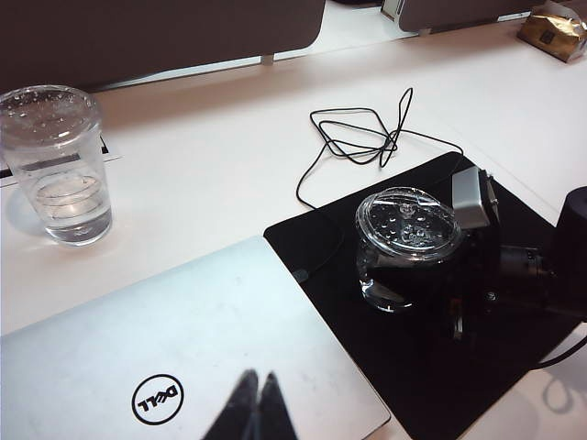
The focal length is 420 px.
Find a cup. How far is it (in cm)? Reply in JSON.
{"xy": [49, 123], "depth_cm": 35.9}
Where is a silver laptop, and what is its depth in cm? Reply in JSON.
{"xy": [88, 373], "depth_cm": 34.9}
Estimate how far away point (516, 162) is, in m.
0.671
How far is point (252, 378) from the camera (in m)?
0.366
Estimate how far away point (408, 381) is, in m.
0.401
